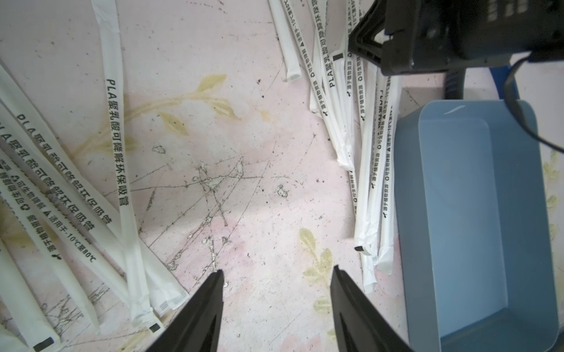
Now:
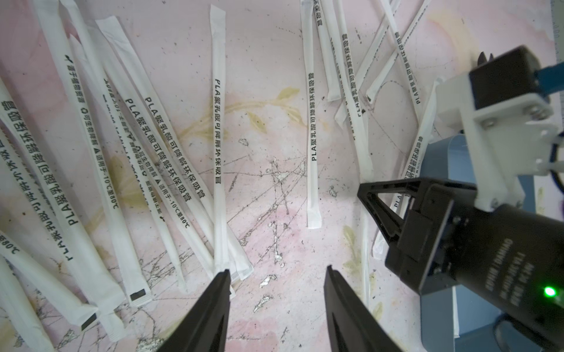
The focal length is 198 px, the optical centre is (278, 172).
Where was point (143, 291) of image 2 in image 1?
[50, 340]
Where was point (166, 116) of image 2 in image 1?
[51, 133]
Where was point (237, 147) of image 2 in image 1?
[151, 156]
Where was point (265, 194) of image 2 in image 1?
[194, 206]
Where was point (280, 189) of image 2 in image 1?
[213, 199]
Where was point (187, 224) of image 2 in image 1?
[92, 258]
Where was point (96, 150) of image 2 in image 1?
out of view
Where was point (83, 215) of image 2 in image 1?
out of view
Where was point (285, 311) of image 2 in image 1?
[235, 335]
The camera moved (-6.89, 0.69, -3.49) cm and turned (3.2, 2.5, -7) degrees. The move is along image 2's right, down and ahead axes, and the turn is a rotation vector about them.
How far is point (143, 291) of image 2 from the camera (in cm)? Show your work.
Match in image 1: (50, 340)
Lens distortion: small, but non-square pixels can throw off triangulation
Estimated depth ≈ 16.0 cm
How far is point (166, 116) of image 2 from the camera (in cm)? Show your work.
Match in image 1: (51, 133)
Lens distortion: small
Without the rotation = (51, 133) rotated by (-3.2, -2.5, 7) degrees = (40, 114)
Shift in x = 40 − 166 = -126 px
Pixels from centre = 40 − 278 = -238 px
Depth = (focal length × move right − pixels from centre × move ahead) / shift = (198 × (-6.89) − (-238) × (-3.49)) / (-126) = (-1364.22 − 830.62) / (-126) = -2194.84 / (-126) = 17.4 cm
